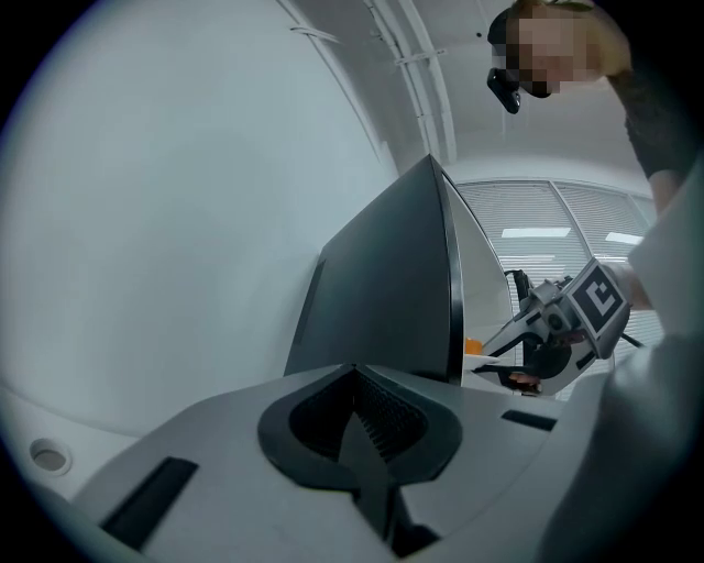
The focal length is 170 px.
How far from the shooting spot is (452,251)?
0.12 meters

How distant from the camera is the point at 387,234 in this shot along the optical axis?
7.88 inches

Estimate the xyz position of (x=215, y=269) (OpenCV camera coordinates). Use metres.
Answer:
(-0.234, -0.020, 0.237)

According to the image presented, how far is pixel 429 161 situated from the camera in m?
0.18

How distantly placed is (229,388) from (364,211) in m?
0.41

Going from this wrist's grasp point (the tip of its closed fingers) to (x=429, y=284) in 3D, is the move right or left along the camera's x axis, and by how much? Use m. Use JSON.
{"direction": "right", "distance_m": 0.053}

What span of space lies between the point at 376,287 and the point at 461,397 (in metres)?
0.13

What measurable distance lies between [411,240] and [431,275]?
51 millimetres

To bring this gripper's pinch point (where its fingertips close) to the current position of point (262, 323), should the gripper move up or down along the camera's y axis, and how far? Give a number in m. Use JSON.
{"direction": "down", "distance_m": 0.031}

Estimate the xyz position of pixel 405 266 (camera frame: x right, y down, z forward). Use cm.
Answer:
(5.1, -1.4, 15.3)

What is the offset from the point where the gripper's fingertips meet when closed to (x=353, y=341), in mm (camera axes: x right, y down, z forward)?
(-6, 9, 57)

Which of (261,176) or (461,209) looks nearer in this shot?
(461,209)

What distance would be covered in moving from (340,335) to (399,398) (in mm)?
132

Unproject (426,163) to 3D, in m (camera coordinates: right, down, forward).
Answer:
(0.101, -0.162, 0.187)

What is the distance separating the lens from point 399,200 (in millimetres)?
207

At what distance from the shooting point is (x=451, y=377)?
0.10 metres

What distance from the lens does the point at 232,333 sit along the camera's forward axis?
0.25 metres

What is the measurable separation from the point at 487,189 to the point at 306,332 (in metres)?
1.61

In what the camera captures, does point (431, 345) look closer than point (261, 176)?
Yes

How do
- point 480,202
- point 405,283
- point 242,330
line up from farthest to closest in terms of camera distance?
point 480,202 > point 242,330 > point 405,283

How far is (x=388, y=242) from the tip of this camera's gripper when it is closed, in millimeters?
135

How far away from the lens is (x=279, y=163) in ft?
1.16

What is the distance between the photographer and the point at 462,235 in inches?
10.57

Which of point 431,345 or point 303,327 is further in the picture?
point 303,327

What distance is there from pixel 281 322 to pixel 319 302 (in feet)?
0.36

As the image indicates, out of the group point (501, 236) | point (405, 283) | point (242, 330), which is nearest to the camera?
point (405, 283)

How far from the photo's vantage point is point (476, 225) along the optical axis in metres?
0.24
